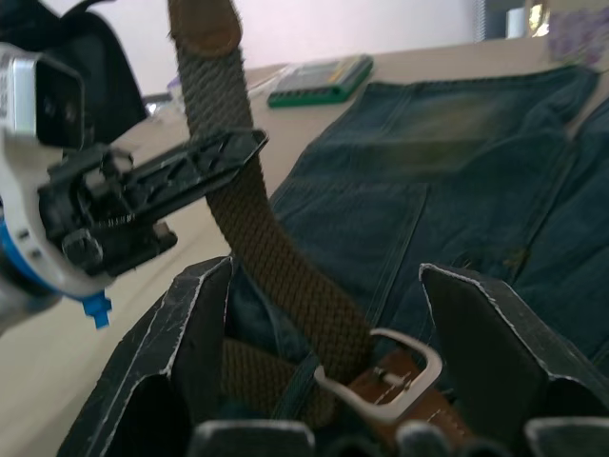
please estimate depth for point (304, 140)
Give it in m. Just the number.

0.488

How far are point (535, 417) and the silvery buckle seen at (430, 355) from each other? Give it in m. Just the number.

0.080

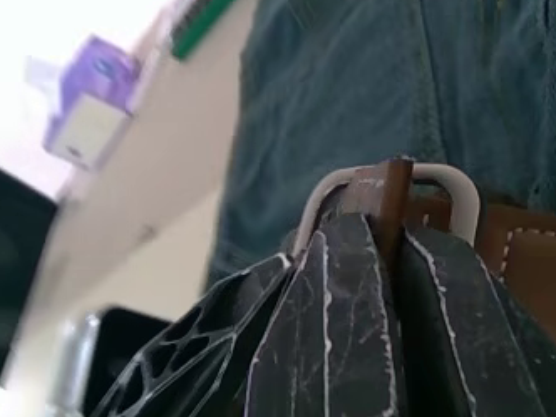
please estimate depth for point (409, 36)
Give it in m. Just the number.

0.275

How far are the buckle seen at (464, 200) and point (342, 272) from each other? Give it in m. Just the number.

0.048

